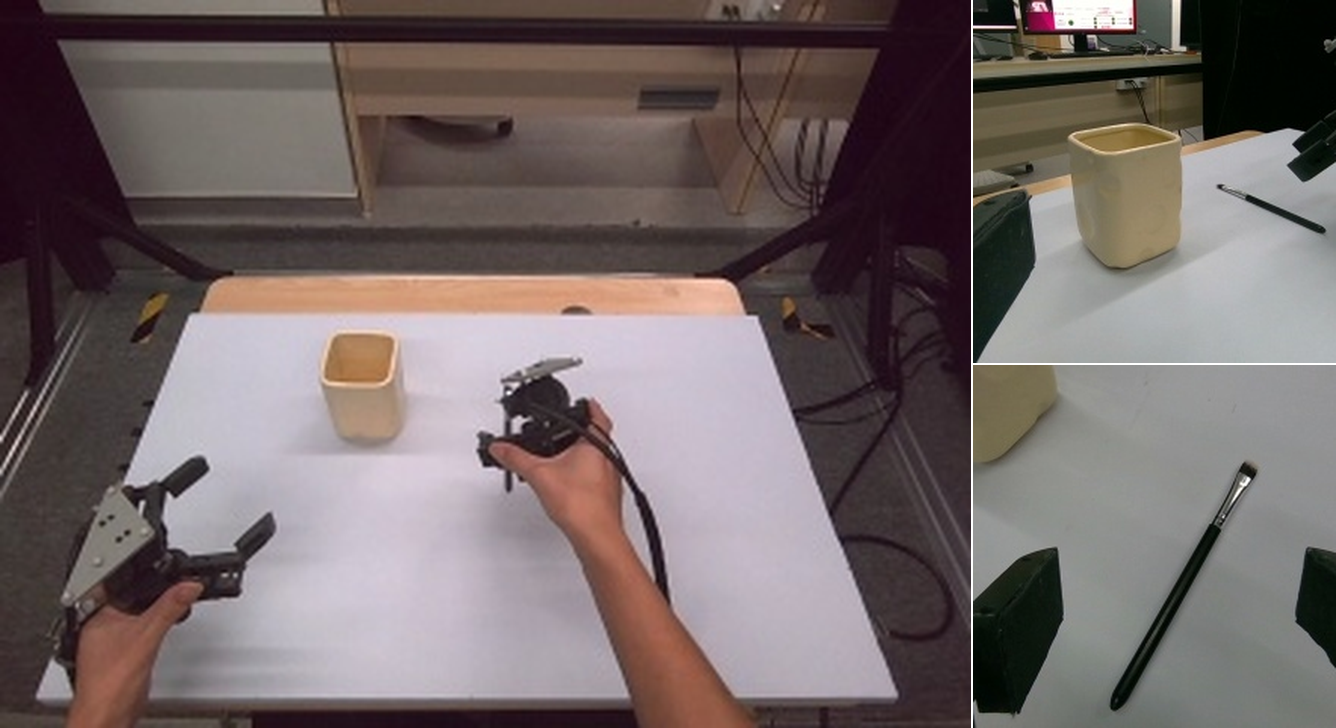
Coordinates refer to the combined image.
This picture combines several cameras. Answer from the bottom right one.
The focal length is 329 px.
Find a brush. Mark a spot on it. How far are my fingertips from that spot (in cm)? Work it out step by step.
Where the fingertips would meet: pixel (1176, 571), depth ≈ 11.2 cm
Brush: pixel (1179, 588), depth ≈ 16.6 cm
Forward = object depth - fingertip depth = 16.6 - 11.2 = 5.4 cm
Right of the fingertips ≈ 0.6 cm
Down from the fingertips ≈ 1.2 cm
Straight-line distance = sqrt(forward^2 + right^2 + down^2) = sqrt(5.4^2 + 0.6^2 + 1.2^2) = 5.6 cm
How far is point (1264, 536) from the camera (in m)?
0.181
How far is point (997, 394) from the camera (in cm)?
16.7
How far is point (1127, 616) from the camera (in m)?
0.162
